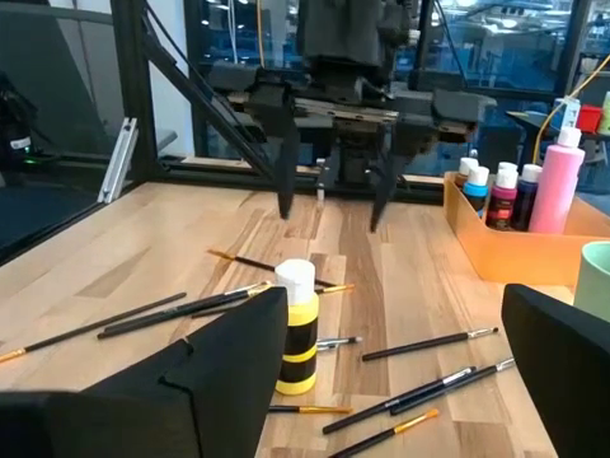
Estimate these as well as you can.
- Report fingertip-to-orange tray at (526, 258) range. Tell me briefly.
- About 16.0 inches straight-line.
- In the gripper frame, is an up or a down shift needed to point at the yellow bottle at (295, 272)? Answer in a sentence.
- The gripper should go down.
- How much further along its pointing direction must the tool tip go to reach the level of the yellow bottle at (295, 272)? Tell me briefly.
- 5.9 inches along the approach axis.
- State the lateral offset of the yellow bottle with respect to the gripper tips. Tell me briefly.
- 2.2 inches to the left.
